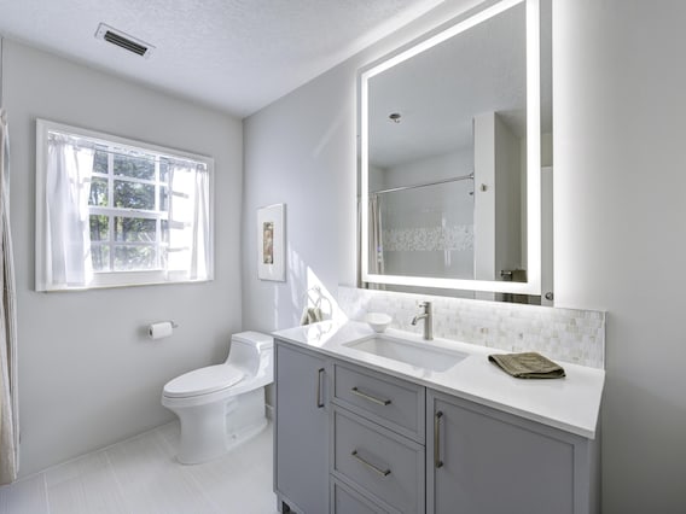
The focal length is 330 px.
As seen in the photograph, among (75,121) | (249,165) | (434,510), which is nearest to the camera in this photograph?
(434,510)

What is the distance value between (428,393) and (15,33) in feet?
9.10

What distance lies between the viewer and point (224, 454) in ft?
6.98

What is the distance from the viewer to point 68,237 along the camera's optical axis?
80.0 inches

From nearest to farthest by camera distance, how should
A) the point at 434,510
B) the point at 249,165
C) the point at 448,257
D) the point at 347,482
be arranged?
the point at 434,510
the point at 347,482
the point at 448,257
the point at 249,165

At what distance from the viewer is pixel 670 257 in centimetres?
109

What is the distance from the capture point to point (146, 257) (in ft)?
7.90

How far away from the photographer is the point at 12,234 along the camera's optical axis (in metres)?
1.85

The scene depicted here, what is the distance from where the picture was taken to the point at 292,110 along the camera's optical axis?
244 cm

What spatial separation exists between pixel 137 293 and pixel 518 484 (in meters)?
2.45

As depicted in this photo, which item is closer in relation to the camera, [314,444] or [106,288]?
[314,444]

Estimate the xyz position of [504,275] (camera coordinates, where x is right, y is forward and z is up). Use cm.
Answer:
(70, 143, -8)

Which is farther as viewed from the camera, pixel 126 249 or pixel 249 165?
pixel 249 165

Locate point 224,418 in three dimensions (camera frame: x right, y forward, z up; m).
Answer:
(-0.80, 2.17, -1.08)

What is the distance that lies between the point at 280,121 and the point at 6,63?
1.58 meters

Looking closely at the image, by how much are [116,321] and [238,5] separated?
208cm

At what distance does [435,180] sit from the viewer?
1.66 metres

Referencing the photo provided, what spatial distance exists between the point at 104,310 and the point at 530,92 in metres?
2.72

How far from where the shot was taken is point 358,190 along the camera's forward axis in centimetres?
198

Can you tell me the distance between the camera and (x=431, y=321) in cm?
160

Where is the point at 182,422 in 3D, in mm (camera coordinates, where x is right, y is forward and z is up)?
(-1016, 2057, -1052)

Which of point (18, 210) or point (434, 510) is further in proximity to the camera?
point (18, 210)

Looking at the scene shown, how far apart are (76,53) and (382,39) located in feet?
6.08
